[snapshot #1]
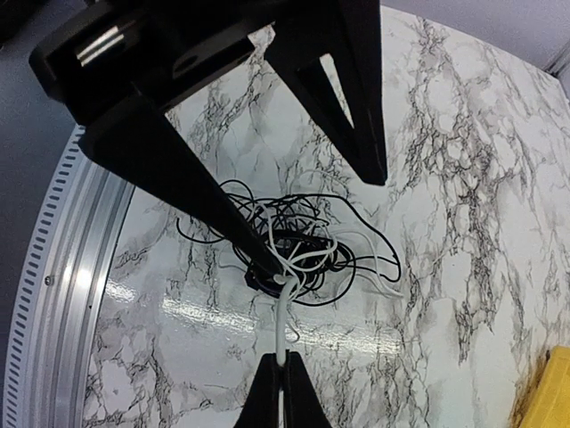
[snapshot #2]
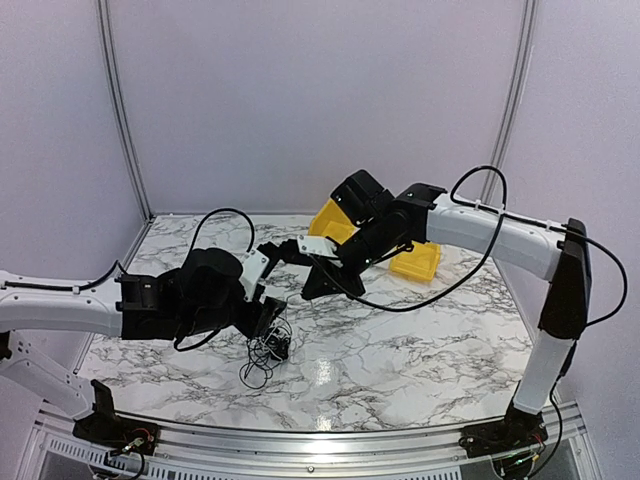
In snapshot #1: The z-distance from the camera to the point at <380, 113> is 10 centimetres.
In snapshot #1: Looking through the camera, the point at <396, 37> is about 41 centimetres away.
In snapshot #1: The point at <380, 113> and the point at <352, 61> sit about 2 centimetres from each other.
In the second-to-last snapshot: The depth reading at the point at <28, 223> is 30 centimetres.
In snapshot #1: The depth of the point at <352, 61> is 9 centimetres.
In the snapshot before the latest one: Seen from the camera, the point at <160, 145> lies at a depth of 7 centimetres.
